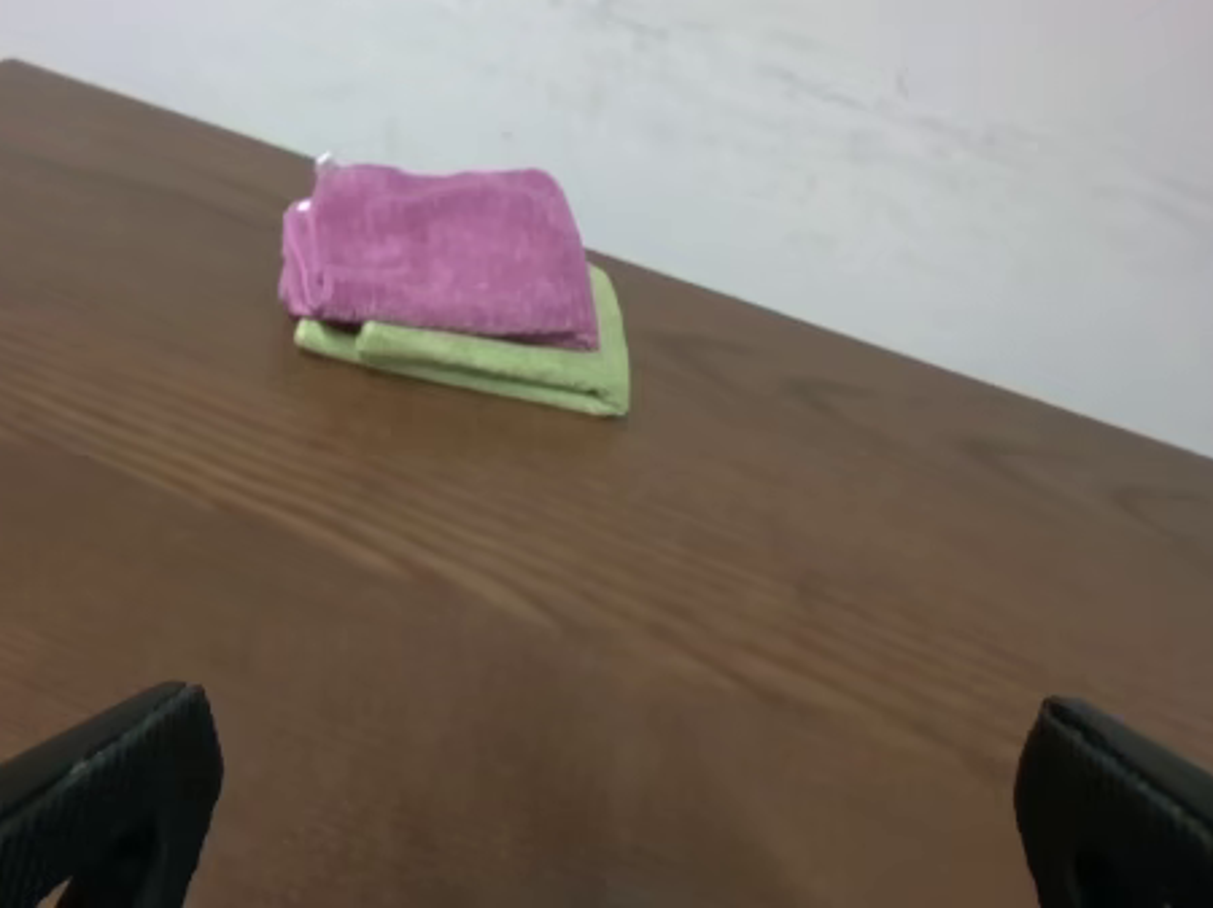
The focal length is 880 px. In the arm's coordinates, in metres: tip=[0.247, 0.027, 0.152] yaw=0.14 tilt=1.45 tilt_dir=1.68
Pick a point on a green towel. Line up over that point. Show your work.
Green towel: at (572, 381)
Going straight down, the gripper lands: below the image
Error right in the image ≈ 0.018 m
Error up in the image ≈ 0.320 m
Image right, in the arm's axes = (cos(yaw), sin(yaw)) = (cos(0.14), sin(0.14)) = (0.990, 0.140)
Image up, in the arm's axes = (-sin(yaw), cos(yaw)) = (-0.140, 0.990)
Move = error right × image right + error up × image up = 0.018 × (0.990, 0.140) + 0.320 × (-0.140, 0.990) = (-0.027, 0.319) m
Target = tip + move = (0.247, 0.027) + (-0.027, 0.319) = (0.220, 0.346) m
Length of the move = √((-0.027)² + 0.319²) = 0.320 m
Lined up to begin with (within 0.02 m)? 0.320 ≥ 0.02, so no
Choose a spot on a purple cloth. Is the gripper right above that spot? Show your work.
Purple cloth: at (429, 251)
Going straight down, the gripper lands: below the image
Error right in the image ≈ -0.066 m
Error up in the image ≈ 0.355 m
Image right, in the arm's axes = (cos(yaw), sin(yaw)) = (cos(0.14), sin(0.14)) = (0.990, 0.140)
Image up, in the arm's axes = (-sin(yaw), cos(yaw)) = (-0.140, 0.990)
Move = error right × image right + error up × image up = -0.066 × (0.990, 0.140) + 0.355 × (-0.140, 0.990) = (-0.115, 0.342) m
Target = tip + move = (0.247, 0.027) + (-0.115, 0.342) = (0.132, 0.369) m
Length of the move = √((-0.115)² + 0.342²) = 0.361 m
Lined up (within 0.02 m)? 0.361 ≥ 0.02, so no
